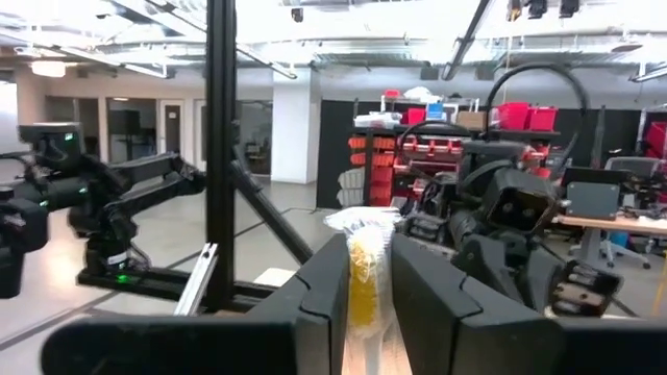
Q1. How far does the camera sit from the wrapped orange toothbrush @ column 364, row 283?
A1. 104 millimetres

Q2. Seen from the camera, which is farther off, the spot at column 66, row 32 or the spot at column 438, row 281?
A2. the spot at column 66, row 32

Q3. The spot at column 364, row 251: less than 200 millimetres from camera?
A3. yes

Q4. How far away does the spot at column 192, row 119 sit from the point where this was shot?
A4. 4851 millimetres

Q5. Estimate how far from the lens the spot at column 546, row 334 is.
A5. 37 millimetres

